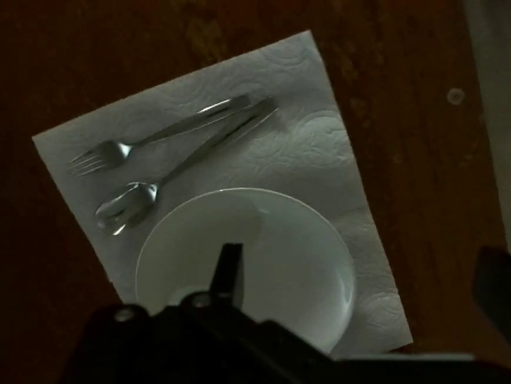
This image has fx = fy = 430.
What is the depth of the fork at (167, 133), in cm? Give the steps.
Physical span ≈ 18.1 cm
Opposite edges: (68, 168), (248, 106)
Span in the image = √((248 − 68)² + (168 − 106)²) = 190 px
Depth = focal length × physical span / span in the image = 430 × 18.1 / 190 = 41.0 cm
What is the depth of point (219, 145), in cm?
40.2
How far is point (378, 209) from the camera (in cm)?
43.0
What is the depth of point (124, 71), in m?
0.39
